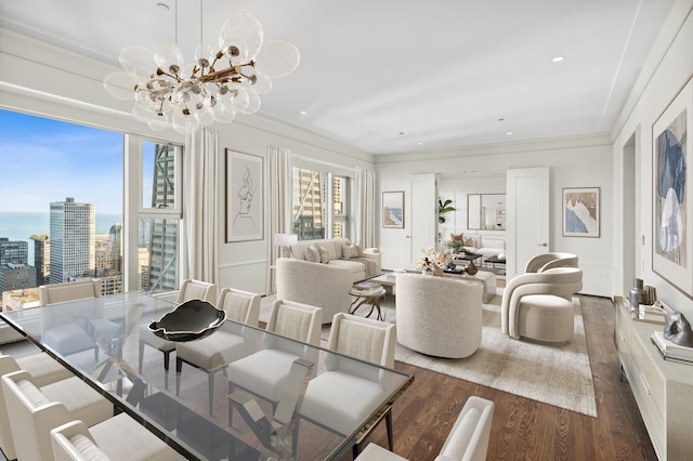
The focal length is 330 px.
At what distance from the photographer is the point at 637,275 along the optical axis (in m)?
3.86

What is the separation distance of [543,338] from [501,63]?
2.88m

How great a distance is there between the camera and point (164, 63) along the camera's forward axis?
77.3 inches

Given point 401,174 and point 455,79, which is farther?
point 401,174

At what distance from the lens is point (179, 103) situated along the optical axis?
2.07 meters

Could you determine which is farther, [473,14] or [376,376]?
[473,14]

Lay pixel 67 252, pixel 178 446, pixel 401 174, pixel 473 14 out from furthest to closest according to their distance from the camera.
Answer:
pixel 401 174 > pixel 67 252 > pixel 473 14 > pixel 178 446

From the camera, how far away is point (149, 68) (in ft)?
6.72

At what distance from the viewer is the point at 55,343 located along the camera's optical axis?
6.21ft

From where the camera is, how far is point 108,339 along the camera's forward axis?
1995mm

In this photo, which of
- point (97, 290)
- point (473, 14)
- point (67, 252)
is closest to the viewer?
point (473, 14)

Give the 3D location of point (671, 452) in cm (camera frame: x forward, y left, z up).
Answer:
(152, -148, -101)

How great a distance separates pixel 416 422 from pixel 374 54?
10.3ft

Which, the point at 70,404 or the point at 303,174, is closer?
the point at 70,404

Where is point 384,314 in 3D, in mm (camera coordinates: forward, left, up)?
(4648, -534, -1166)

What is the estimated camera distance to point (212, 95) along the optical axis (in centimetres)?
216

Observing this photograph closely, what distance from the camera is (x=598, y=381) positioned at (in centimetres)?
278

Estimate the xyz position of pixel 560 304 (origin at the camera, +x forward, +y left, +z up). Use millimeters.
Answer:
(3521, -2252, -781)

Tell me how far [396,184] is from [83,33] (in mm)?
6491

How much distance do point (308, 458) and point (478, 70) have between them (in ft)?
12.5

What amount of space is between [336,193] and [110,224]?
4.76 metres

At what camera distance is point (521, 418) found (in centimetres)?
228

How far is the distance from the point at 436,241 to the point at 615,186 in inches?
136
